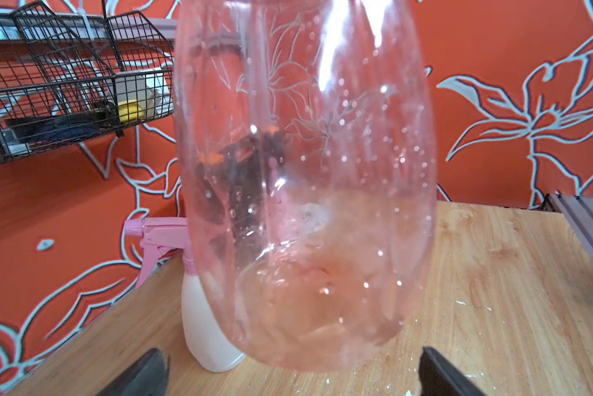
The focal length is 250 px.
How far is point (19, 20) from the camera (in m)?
0.300
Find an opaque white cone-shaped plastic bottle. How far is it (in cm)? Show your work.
Position in the image: (215, 353)
Opposite edges: (181, 293), (227, 370)
Size in pixels = sqrt((227 - 181)^2 + (370 - 293)^2) = 90 px
Physical size ≈ 11.1 cm
Depth = focal length * physical size / size in pixels = 250 * 11.1 / 90 = 30.8 cm
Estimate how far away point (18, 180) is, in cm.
34.4
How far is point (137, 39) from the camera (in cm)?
41.5
